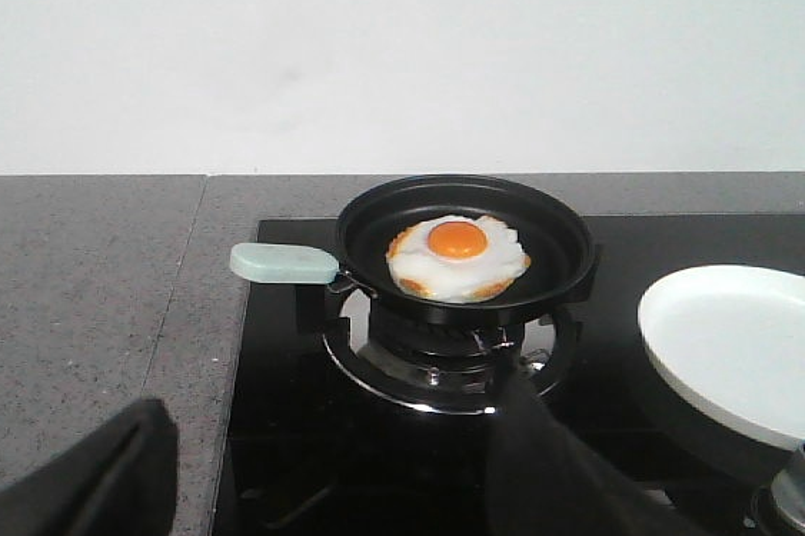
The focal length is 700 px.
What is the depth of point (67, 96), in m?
0.668
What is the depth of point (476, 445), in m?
0.418
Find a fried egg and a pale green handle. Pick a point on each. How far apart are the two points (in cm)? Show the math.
Fried egg: pixel (451, 259), depth ≈ 45.2 cm
Pale green handle: pixel (269, 263), depth ≈ 37.4 cm
Difference across the image ≈ 10.9 cm
Depth difference = 45.2 - 37.4 = 7.8 cm
Straight-line distance = √(difference across the image² + depth difference²) = √(10.9² + 7.8²) = 13.4 cm
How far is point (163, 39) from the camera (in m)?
0.639
